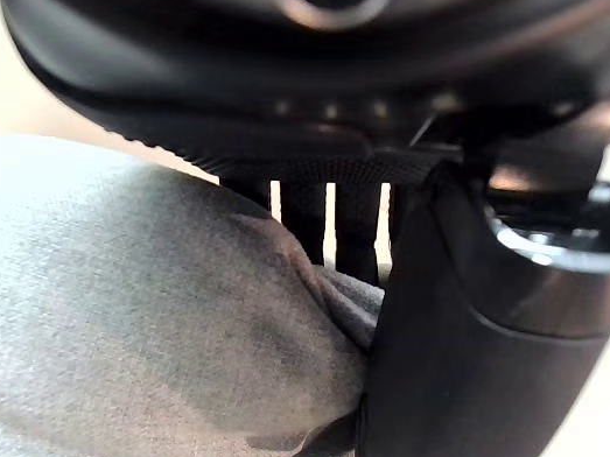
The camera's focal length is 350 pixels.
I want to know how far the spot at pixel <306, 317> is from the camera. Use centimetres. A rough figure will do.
I'd estimate 7 cm.

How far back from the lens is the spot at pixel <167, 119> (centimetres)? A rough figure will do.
6 cm from the camera.

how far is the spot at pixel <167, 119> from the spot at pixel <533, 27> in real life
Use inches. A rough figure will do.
It comes to 2 in.

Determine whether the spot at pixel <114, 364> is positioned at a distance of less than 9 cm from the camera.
Yes.

